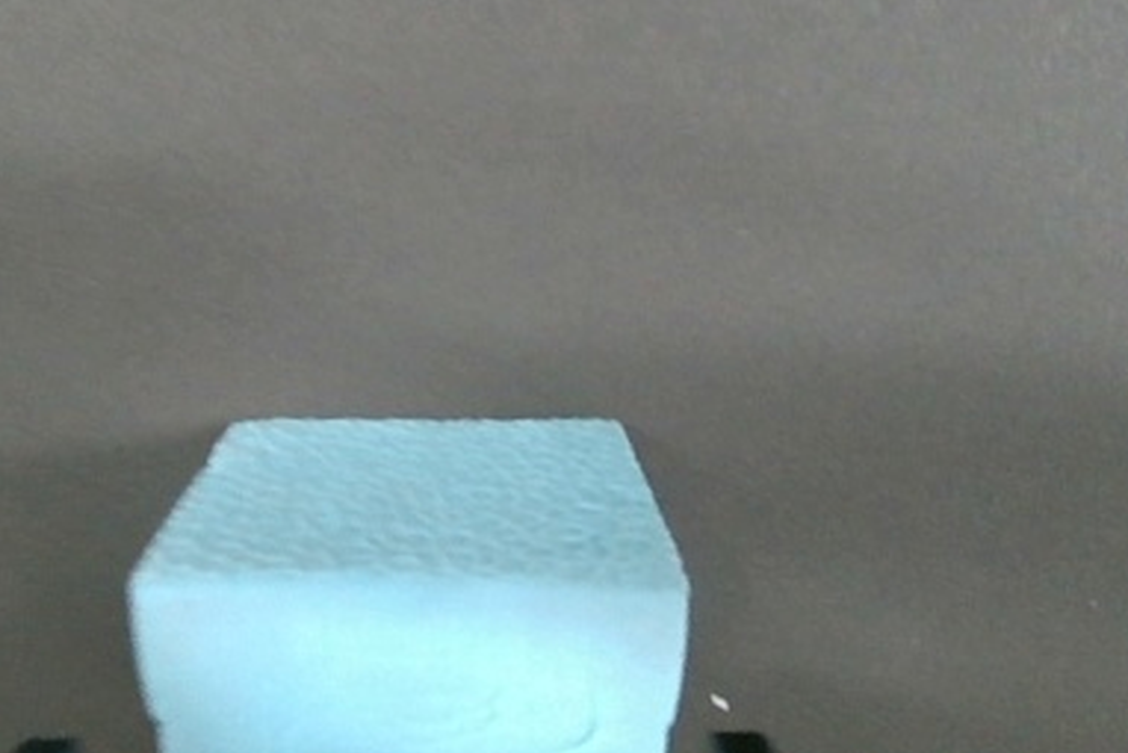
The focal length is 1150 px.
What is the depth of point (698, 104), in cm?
16.2
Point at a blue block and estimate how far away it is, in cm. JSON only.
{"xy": [408, 724], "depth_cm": 12.5}
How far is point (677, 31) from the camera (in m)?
0.159
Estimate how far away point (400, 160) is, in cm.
16.4
